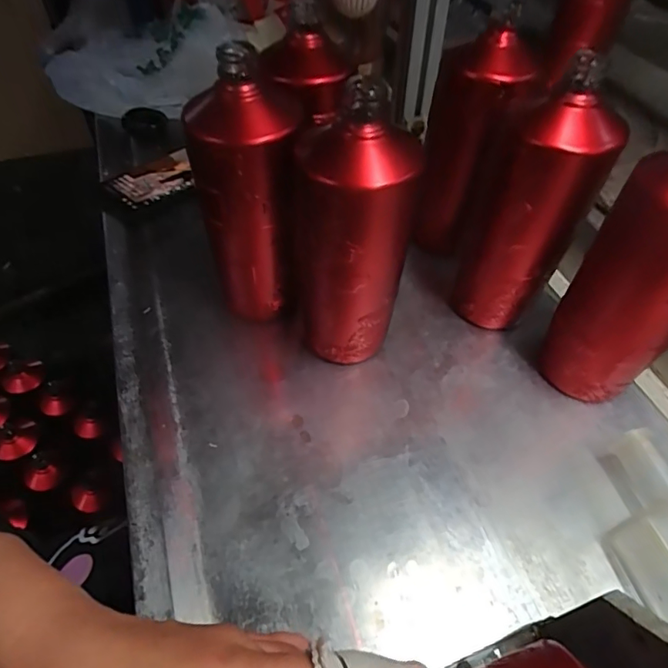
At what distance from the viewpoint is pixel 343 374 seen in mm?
426

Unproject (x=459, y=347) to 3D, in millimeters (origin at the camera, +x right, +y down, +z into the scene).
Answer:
(115, 13, 449)

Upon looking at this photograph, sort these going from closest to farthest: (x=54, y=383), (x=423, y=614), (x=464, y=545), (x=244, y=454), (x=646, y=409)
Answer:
(x=423, y=614) < (x=464, y=545) < (x=244, y=454) < (x=646, y=409) < (x=54, y=383)

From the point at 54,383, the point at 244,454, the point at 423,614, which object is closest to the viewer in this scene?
the point at 423,614

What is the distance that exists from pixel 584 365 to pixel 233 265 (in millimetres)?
302

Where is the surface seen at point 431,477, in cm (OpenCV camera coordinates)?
(7.2, 10.8, 35.9)

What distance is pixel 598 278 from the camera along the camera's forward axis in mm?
363

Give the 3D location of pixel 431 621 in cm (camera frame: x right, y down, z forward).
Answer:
(6.0, 17.9, 29.4)

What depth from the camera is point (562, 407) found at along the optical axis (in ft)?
1.353

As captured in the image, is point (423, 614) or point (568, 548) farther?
point (568, 548)

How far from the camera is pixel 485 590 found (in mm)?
308

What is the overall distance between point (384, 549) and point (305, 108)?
347mm

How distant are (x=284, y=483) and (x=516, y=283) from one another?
25.7 centimetres

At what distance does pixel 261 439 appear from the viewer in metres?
0.376

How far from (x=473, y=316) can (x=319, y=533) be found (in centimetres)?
25.2

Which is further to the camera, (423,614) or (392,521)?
(392,521)

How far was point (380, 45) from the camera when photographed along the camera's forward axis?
60.5 cm

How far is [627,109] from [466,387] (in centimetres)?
48.3

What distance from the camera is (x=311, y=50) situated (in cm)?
41.8

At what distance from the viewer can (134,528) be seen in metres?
0.318

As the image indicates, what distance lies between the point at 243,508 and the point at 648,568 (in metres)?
0.261

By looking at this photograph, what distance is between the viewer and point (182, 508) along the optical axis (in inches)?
13.03

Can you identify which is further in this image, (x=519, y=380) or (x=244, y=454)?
(x=519, y=380)
